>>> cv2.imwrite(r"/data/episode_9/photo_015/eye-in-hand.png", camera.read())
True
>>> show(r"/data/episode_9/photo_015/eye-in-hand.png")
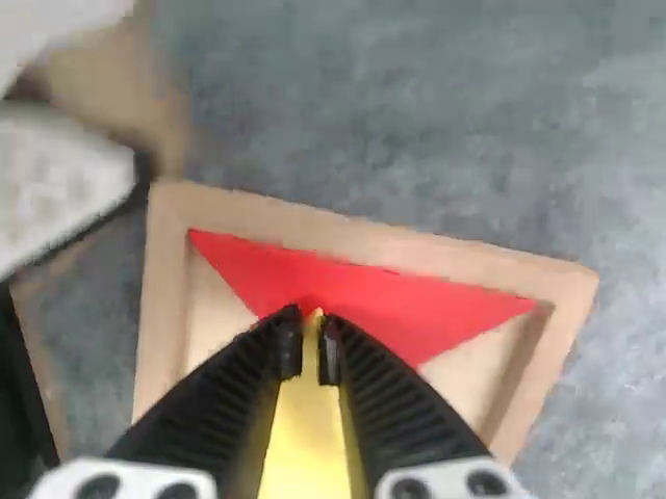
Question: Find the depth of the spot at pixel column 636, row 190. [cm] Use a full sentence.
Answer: The estimated depth of the spot at pixel column 636, row 190 from the camera is 13 centimetres.

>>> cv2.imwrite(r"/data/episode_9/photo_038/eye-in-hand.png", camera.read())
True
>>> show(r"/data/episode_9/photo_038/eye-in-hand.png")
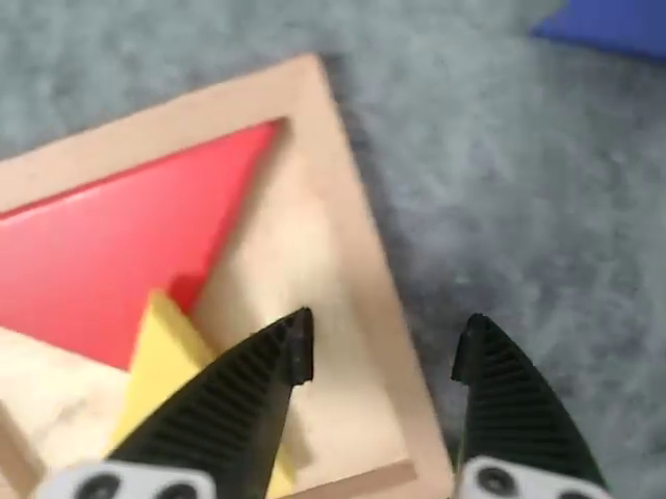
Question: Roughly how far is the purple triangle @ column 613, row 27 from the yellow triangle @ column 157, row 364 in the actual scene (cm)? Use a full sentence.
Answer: Measured point to point, the purple triangle @ column 613, row 27 and the yellow triangle @ column 157, row 364 are 12 centimetres apart.

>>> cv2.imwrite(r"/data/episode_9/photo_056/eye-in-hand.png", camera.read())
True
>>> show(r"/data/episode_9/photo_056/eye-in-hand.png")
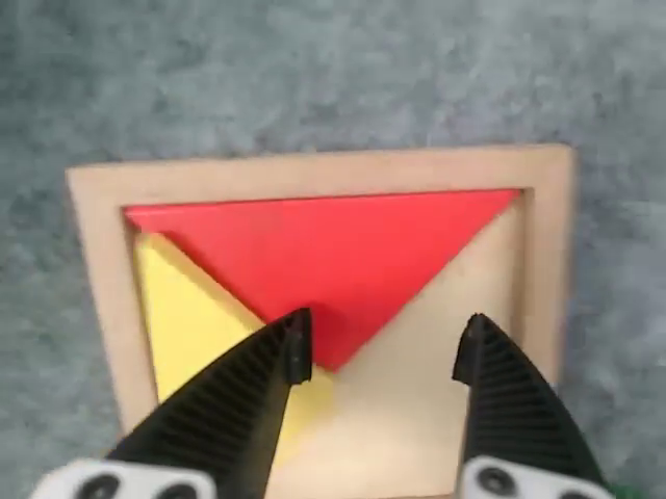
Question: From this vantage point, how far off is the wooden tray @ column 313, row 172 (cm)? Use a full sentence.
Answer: The picture puts the wooden tray @ column 313, row 172 at a depth of 12 centimetres.

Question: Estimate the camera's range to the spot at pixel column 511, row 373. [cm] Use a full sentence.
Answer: The range from the camera to the spot at pixel column 511, row 373 is 10 centimetres.

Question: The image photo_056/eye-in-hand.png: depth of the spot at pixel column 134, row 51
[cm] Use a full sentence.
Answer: The distance between the lens and the spot at pixel column 134, row 51 is 11 centimetres.

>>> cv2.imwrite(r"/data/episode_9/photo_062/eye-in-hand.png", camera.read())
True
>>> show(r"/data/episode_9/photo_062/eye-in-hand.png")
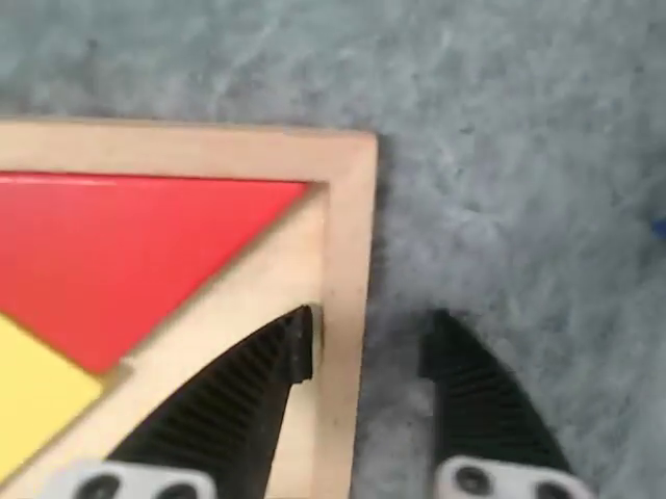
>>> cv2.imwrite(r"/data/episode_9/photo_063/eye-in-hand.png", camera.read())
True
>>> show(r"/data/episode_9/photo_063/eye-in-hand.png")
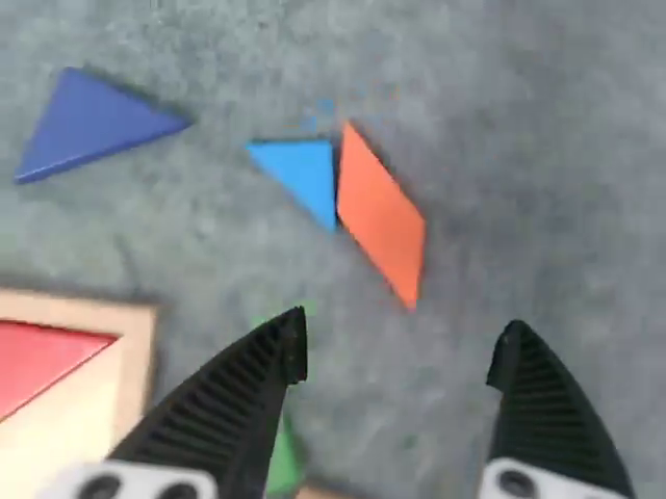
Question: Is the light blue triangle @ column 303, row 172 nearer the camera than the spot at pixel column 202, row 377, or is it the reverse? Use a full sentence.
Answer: Of the light blue triangle @ column 303, row 172 and the spot at pixel column 202, row 377, the one in front from the camera's view is the spot at pixel column 202, row 377.

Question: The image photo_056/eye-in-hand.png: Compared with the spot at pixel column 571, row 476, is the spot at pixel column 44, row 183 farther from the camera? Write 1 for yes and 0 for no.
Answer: 1

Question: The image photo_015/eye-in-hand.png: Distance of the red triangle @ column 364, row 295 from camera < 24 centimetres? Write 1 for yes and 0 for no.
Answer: 1

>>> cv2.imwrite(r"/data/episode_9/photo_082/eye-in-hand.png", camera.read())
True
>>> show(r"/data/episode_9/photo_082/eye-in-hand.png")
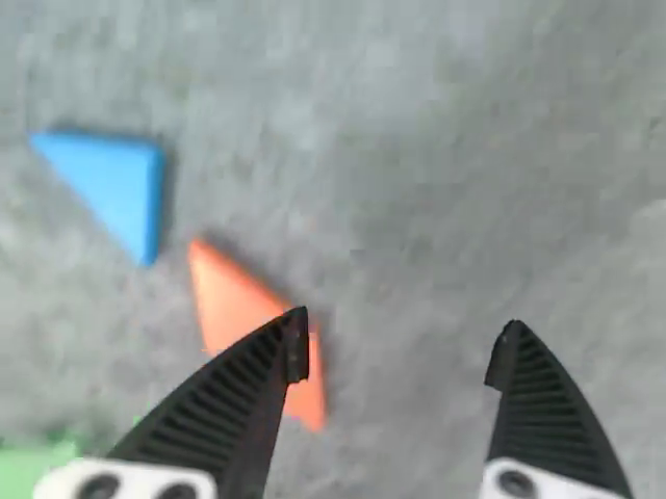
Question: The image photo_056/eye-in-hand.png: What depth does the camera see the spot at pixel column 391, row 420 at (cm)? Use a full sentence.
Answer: The distance between the lens and the spot at pixel column 391, row 420 is 15 centimetres.

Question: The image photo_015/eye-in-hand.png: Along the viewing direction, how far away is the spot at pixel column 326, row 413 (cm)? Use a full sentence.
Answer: The camera's distance to the spot at pixel column 326, row 413 comes out to 14 centimetres.

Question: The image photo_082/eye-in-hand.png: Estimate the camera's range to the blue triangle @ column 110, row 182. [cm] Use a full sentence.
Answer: Seen from the camera, the blue triangle @ column 110, row 182 lies at a depth of 14 centimetres.

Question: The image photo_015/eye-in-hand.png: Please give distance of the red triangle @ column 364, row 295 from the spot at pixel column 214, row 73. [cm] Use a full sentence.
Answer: The distance of the red triangle @ column 364, row 295 from the spot at pixel column 214, row 73 is about 7 centimetres.

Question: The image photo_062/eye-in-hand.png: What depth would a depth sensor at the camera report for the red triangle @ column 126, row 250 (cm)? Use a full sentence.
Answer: In camera coordinates, the red triangle @ column 126, row 250 has a depth of 10 centimetres.

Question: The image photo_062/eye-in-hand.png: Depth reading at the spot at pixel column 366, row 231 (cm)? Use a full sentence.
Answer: The camera's distance to the spot at pixel column 366, row 231 comes out to 11 centimetres.

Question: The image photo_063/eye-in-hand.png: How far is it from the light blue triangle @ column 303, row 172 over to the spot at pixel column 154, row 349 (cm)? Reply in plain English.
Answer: Straight-line distance, the light blue triangle @ column 303, row 172 to the spot at pixel column 154, row 349: 9 centimetres.

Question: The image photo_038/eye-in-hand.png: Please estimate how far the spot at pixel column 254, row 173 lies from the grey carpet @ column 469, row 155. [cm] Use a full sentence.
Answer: The distance from the spot at pixel column 254, row 173 to the grey carpet @ column 469, row 155 is 5 centimetres.

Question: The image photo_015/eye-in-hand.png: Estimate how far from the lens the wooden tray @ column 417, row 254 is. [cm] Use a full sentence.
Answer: Measured from the camera, the wooden tray @ column 417, row 254 is 13 centimetres away.

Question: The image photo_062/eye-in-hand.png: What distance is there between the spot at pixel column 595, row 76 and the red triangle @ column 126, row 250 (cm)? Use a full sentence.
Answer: The segment joining the spot at pixel column 595, row 76 and the red triangle @ column 126, row 250 has a length of 11 centimetres.

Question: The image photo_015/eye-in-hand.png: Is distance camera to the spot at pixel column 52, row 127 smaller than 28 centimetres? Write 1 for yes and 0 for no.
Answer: 1

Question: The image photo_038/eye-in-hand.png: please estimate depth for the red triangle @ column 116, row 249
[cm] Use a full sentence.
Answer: The red triangle @ column 116, row 249 sits 11 centimetres from the camera.

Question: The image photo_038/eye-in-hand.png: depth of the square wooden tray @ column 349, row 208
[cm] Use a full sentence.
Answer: The camera is separated from the square wooden tray @ column 349, row 208 by 11 centimetres.

